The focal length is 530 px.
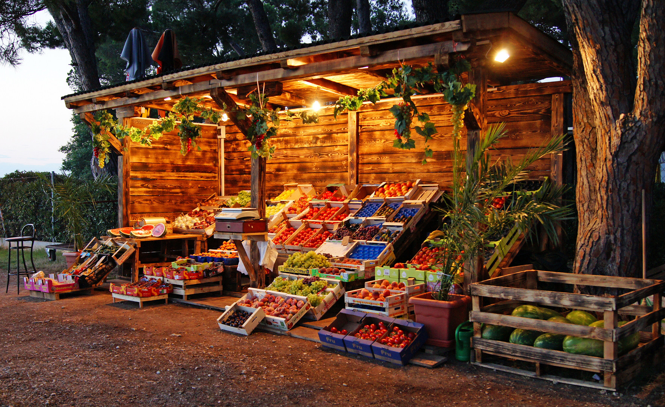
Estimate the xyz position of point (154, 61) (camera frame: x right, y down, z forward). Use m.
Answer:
(-3.21, -2.56, 9.53)

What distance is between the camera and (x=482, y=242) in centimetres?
519

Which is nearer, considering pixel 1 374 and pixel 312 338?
pixel 1 374

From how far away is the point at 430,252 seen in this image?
662 centimetres

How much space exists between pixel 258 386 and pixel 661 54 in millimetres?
4915

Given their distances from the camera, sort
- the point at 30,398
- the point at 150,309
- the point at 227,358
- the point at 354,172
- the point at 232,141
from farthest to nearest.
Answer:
1. the point at 232,141
2. the point at 354,172
3. the point at 150,309
4. the point at 227,358
5. the point at 30,398

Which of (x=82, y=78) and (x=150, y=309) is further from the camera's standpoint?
(x=82, y=78)

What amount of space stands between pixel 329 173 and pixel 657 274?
17.7ft

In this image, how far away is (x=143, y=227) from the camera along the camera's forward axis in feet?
29.8

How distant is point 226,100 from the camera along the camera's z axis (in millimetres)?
7648

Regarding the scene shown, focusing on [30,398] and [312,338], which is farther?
[312,338]

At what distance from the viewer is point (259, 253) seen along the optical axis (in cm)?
783

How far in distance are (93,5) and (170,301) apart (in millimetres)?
9615

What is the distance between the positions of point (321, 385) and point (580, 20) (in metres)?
4.55

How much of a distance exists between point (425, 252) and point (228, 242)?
411cm

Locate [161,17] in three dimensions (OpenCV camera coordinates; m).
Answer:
(-5.07, -5.53, 15.74)

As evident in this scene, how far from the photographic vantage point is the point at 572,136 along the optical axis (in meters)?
7.89

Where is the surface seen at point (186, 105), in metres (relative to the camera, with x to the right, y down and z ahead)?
(-2.21, -1.48, 8.02)

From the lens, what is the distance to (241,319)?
242 inches

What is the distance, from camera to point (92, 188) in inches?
490

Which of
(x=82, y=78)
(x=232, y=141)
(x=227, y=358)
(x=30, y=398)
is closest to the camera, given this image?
(x=30, y=398)

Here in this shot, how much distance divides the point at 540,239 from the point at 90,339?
5838 millimetres

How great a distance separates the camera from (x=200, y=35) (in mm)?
15070
